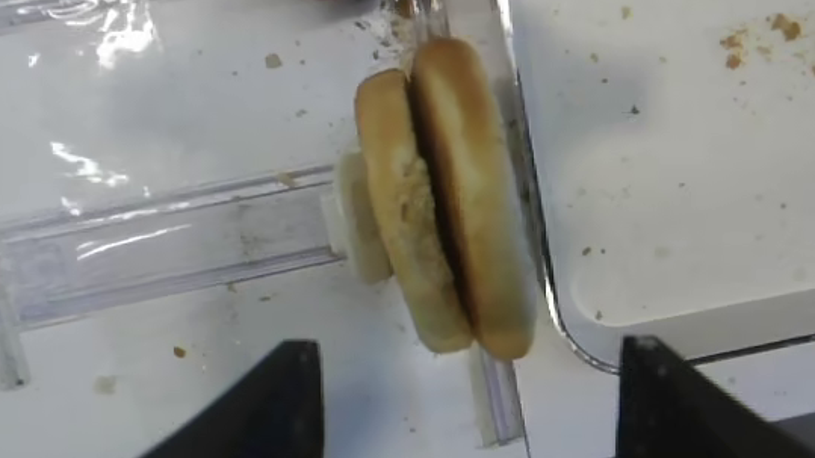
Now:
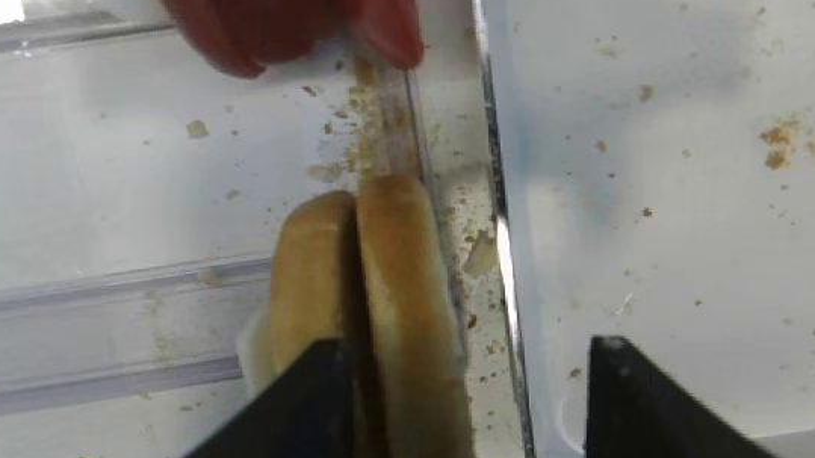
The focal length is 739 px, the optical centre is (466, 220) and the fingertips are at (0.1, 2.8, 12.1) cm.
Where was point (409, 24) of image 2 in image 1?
out of view
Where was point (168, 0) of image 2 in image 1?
out of view
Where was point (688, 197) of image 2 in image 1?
[667, 96]
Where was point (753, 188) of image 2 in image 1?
[718, 85]
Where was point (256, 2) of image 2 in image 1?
out of view
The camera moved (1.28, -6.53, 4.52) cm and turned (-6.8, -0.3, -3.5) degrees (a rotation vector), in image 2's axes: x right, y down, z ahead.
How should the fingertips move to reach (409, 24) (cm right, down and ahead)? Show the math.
Same point in image 1: out of view, so can't triangulate
Depth ≈ 15.2 cm
Right of the camera = (x − centre x) × depth ÷ focal length = (409 − 466) × 15.2 ÷ 739 = -1.2 cm
Down from the camera = (y − centre y) × depth ÷ focal length = (24 − 220) × 15.2 ÷ 739 = -4.0 cm
Offset = (right, down, depth) − fingertips = (-1.2, -4.0, 15.2) − (0.1, 2.8, 12.1) = (-1.3, -6.8, 3.1) cm
Between the fingers? no
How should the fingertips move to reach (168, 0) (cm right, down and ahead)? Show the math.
Same point in image 1: out of view, so can't triangulate
Depth ≈ 14.9 cm
Right of the camera = (x − centre x) × depth ÷ focal length = (168 − 466) × 14.9 ÷ 739 = -6.0 cm
Down from the camera = (y − centre y) × depth ÷ focal length = (0 − 220) × 14.9 ÷ 739 = -4.4 cm
Offset = (right, down, depth) − fingertips = (-6.0, -4.4, 14.9) − (0.1, 2.8, 12.1) = (-6.1, -7.2, 2.8) cm
Between the fingers? no
